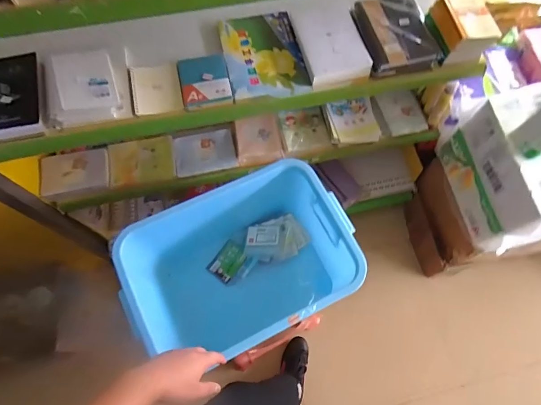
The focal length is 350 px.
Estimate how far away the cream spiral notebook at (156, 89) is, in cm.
83.7
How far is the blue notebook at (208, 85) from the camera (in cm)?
84.4
